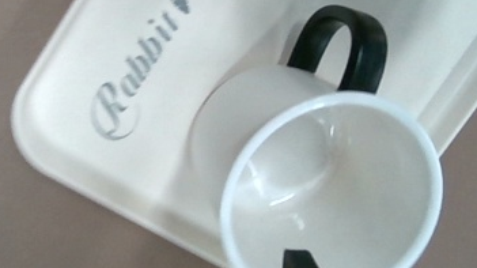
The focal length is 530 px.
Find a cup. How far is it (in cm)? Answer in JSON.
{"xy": [309, 165], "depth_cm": 30.2}
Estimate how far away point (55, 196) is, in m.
0.29
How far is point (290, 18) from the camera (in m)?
0.28
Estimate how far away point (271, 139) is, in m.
0.29
